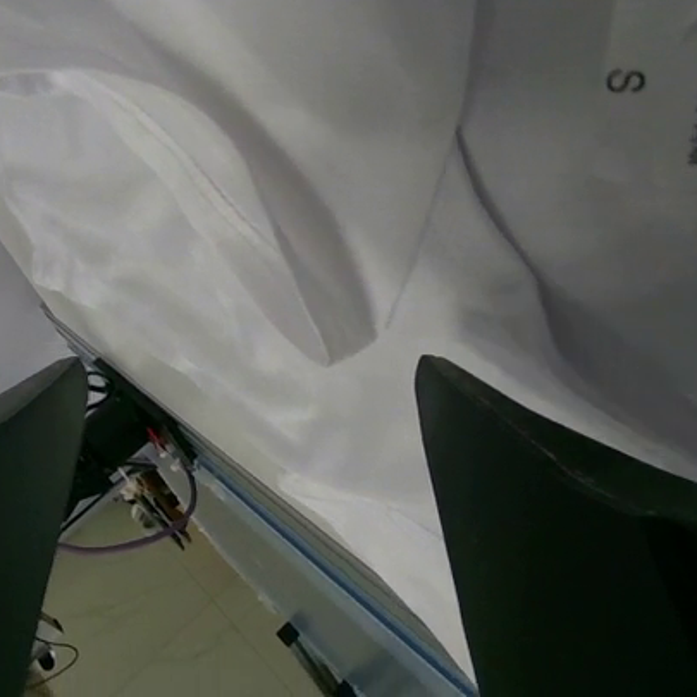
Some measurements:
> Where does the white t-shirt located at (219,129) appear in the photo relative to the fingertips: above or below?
above
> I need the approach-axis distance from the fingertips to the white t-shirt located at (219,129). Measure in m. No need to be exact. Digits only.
0.06
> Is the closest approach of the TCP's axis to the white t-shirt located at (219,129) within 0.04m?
yep
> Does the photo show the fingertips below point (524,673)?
nope
